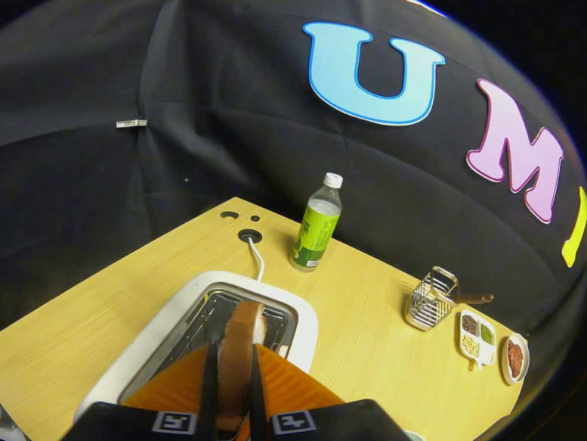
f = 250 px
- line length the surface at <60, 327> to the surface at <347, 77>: 80cm
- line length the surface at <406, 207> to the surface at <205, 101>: 64cm
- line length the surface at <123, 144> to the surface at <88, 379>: 68cm
